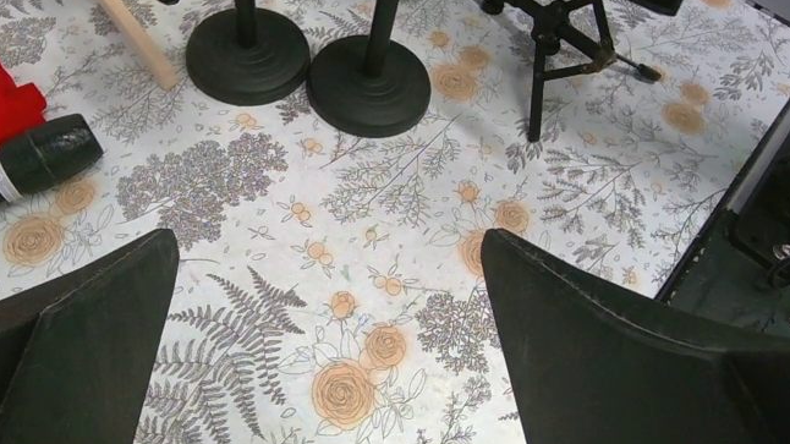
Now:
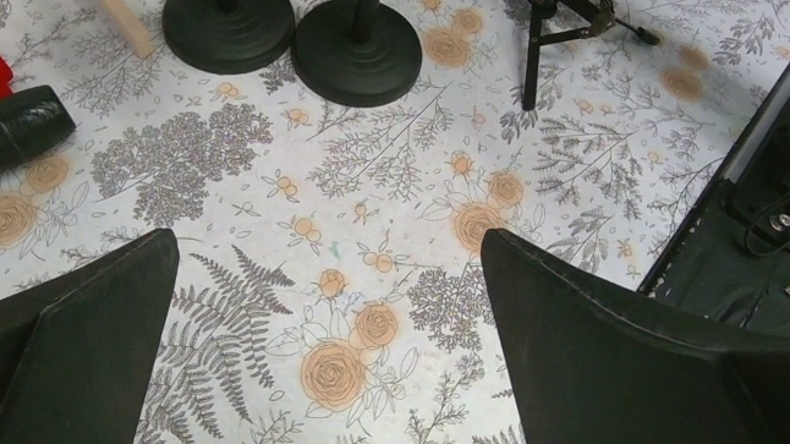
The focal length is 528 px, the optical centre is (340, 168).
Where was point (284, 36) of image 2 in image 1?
[299, 70]
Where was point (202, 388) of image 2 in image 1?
[216, 404]
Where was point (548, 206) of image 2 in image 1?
[553, 233]
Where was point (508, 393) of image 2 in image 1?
[514, 415]
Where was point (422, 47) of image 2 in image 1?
[431, 81]
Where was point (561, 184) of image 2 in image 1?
[566, 212]
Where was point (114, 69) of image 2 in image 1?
[140, 99]
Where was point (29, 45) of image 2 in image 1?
[62, 77]
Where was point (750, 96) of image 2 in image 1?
[751, 129]
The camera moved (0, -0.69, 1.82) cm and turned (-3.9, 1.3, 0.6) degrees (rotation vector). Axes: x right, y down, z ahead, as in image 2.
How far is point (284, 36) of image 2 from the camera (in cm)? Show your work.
Same point in image 1: (299, 70)
Lens distortion: small
With the camera's turn undone = (299, 70) rotated by (3.9, -1.3, -0.6) degrees = (285, 33)
Disparity in y = 33 - 36 = -3 px, too small to triangulate
Depth by eye ≈ 43.0 cm
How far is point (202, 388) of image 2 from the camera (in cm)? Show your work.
Same point in image 1: (216, 404)
Lens distortion: small
With the camera's turn undone = (216, 404) rotated by (3.9, -1.3, -0.6) degrees = (209, 365)
Disparity in y = 365 - 388 = -23 px
Pixels from centre = 365 - 168 = 197 px
Depth = (focal length * move down - pixels from centre * move ahead) / disparity = (528 * (-0.69) - 197 * 1.82) / (-23) = (-364.32 - 358.54) / (-23) = -722.86 / (-23) = 31.4 cm
